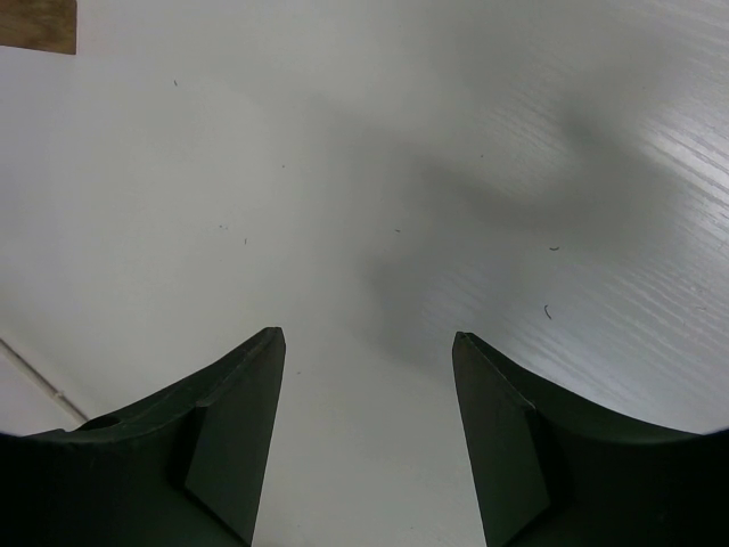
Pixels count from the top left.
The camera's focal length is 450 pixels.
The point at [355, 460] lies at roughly 0.265 m from the camera.
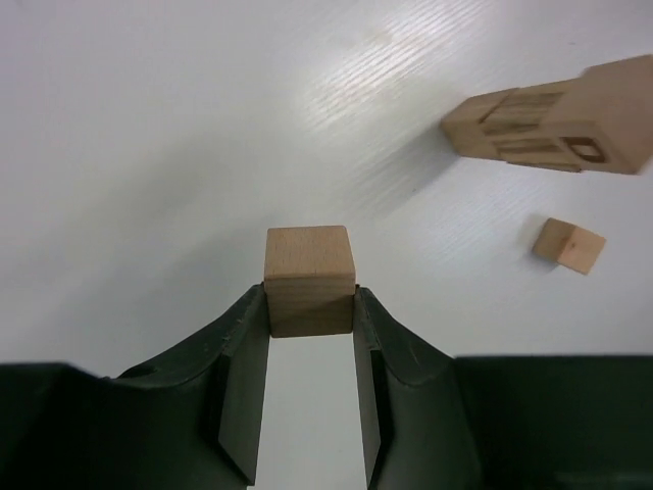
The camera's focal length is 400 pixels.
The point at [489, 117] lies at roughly 0.213 m from the camera.
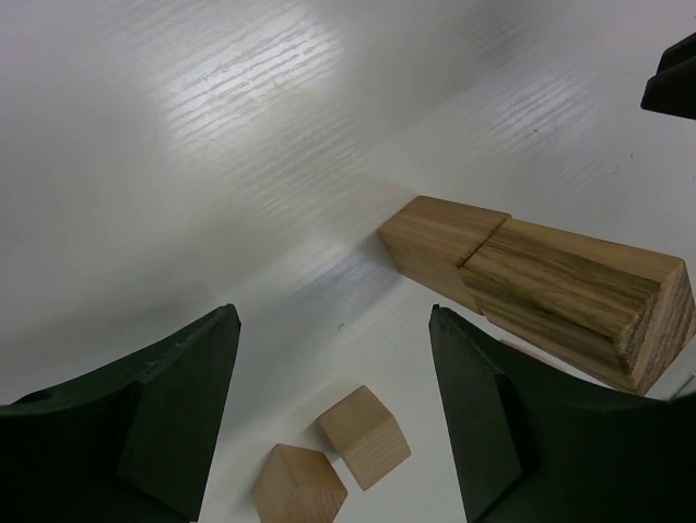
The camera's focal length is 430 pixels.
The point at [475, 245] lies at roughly 0.155 m from the camera.
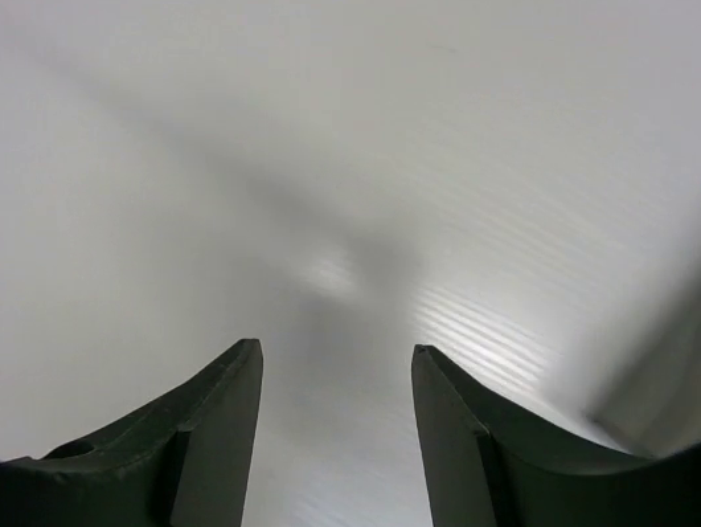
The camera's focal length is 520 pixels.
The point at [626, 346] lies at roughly 0.263 m from the camera.
